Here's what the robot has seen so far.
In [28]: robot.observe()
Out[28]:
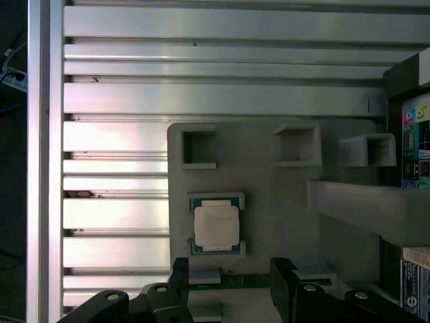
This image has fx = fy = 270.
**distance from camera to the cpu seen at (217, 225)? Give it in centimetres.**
~25.2 cm

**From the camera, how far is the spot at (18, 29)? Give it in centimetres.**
~104.2 cm

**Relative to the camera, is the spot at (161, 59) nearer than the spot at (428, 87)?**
No

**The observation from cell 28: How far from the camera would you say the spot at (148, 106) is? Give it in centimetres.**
~27.1 cm

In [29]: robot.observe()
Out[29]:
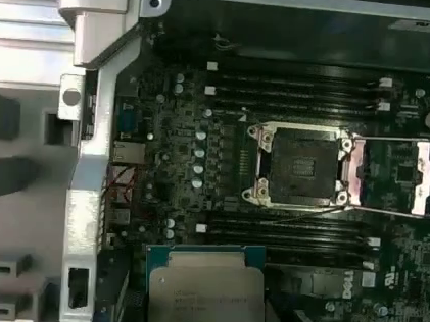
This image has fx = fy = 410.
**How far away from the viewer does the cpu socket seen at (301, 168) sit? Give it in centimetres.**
~36.1 cm

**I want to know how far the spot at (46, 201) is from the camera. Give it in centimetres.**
~34.8 cm

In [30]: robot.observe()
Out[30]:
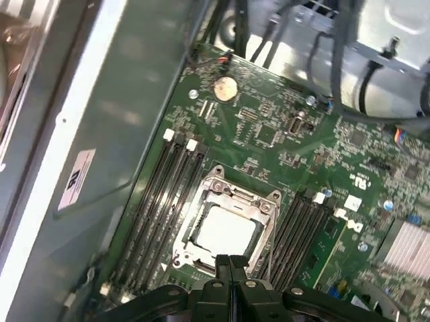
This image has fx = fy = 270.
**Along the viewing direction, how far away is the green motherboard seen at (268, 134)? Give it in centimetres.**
~23.7 cm

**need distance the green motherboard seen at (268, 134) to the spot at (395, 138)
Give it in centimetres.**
~10.3 cm

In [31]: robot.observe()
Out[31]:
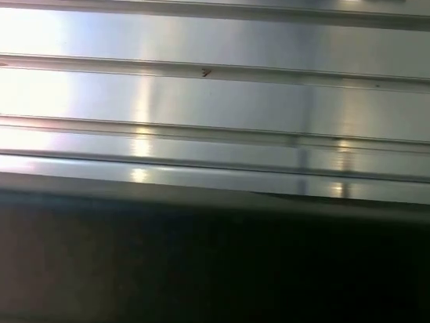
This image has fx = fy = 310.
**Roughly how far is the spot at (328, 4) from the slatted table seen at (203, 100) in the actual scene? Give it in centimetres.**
~10.3 cm

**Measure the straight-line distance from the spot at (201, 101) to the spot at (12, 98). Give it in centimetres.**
~12.6 cm

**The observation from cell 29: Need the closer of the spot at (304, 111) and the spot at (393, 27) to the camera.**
The spot at (393, 27)

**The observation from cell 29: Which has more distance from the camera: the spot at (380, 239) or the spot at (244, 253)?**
The spot at (380, 239)

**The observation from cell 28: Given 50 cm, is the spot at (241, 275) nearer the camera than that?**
Yes

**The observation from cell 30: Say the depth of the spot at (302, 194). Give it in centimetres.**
~22.9 cm

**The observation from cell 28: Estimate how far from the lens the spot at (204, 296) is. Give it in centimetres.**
~26.5 cm

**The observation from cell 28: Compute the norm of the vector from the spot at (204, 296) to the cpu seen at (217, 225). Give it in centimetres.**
~7.6 cm

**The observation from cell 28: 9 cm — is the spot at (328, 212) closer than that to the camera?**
No

